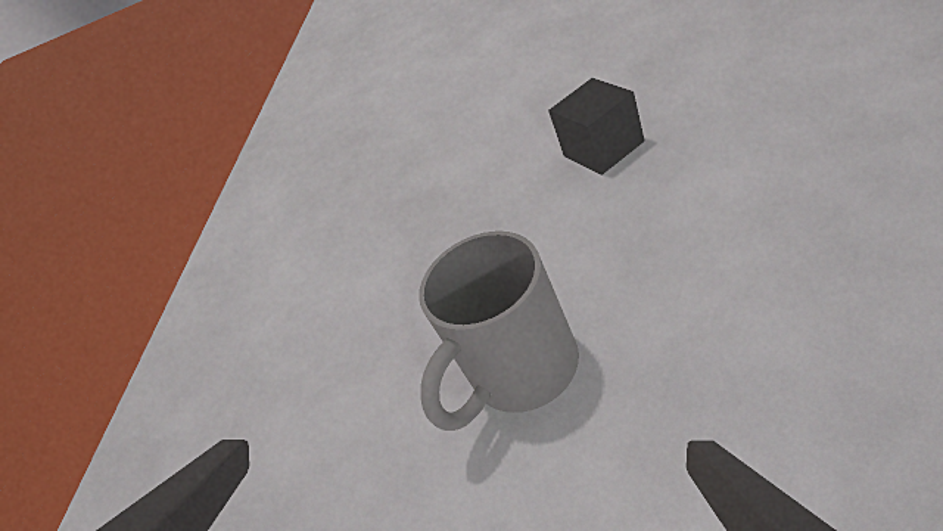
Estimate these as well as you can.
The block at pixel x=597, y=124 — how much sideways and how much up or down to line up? Right: 0.094 m, up: 0.105 m
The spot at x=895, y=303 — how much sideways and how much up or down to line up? Right: 0.225 m, up: 0.000 m
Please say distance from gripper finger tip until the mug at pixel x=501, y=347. Approximately 0.181 m
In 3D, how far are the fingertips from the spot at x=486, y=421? Approximately 0.233 m
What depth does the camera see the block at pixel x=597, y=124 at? Approximately 0.467 m
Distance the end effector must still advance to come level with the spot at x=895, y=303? Approximately 0.186 m
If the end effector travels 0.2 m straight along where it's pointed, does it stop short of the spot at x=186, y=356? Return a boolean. True
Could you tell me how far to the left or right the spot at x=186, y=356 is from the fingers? Left: 0.234 m
